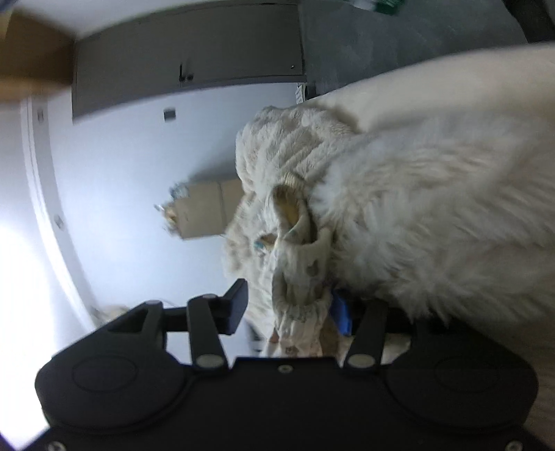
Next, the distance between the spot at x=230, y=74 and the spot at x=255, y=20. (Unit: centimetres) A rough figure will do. 52 centimetres
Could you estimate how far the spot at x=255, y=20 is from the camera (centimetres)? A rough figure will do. 156 centimetres
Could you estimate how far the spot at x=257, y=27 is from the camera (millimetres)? 1595 millimetres
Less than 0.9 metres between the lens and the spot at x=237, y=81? nope
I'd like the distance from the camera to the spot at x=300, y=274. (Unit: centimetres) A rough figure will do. 11 centimetres
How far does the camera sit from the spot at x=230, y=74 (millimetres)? 1719 millimetres
